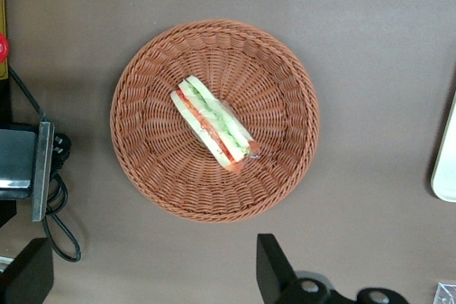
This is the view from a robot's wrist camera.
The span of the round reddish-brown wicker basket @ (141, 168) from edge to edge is 29 centimeters.
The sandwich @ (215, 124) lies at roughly 45 centimeters from the camera.
